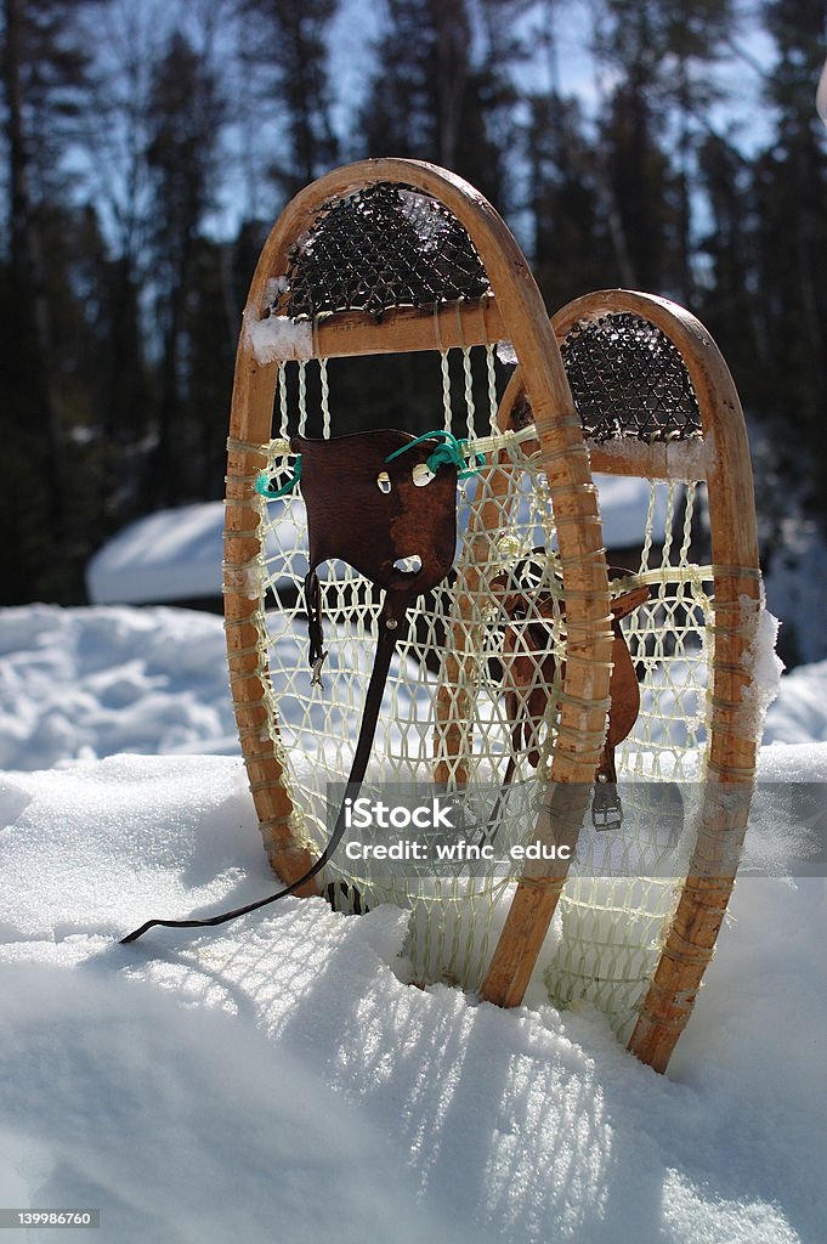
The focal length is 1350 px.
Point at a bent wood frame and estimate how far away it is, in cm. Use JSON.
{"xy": [725, 663], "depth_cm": 108.6}
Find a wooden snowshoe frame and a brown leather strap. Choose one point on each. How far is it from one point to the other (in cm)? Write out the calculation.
Wooden snowshoe frame: at (398, 333), depth ≈ 117.8 cm
Brown leather strap: at (375, 547), depth ≈ 117.9 cm
Gap in the image plane ≈ 18.7 cm
Depth gap = 117.9 − 117.8 = 0.1 cm
Straight-line distance = √(gap in the image plane² + depth gap²) = √(18.7² + 0.1²) = 18.7 cm
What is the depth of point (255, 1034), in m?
1.064
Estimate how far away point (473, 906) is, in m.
1.220
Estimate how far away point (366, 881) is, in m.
1.280
